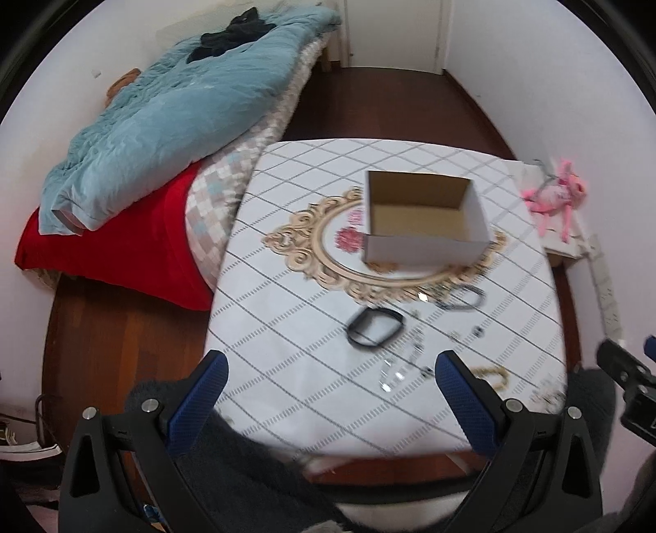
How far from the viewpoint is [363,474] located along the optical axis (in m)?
0.565

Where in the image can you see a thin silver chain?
(403, 365)

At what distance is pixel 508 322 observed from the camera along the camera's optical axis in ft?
0.982

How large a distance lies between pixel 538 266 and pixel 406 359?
299 millimetres

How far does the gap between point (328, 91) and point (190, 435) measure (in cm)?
194.8

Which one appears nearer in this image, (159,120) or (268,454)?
(268,454)

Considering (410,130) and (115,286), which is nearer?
(115,286)

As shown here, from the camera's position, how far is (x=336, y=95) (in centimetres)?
139.5

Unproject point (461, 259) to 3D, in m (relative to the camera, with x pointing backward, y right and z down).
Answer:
(-0.323, 0.187, -0.027)

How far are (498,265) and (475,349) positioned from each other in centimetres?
14.5

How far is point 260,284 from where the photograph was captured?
1.165 feet

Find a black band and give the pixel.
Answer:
(375, 329)

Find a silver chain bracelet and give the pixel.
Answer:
(461, 296)

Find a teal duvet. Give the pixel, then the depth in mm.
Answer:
(177,115), 351 mm

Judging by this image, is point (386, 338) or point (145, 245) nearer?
point (386, 338)

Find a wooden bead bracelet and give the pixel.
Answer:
[491, 374]

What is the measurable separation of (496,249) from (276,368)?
385 millimetres

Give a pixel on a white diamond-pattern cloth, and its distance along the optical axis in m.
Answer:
[287,329], 0.325 m

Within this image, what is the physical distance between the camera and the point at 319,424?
10.64 inches

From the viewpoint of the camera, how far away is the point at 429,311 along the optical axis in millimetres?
319

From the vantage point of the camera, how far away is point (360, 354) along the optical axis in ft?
0.999

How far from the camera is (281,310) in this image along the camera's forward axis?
0.336 m

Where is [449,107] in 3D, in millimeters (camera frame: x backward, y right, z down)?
(-1299, 824, -1182)
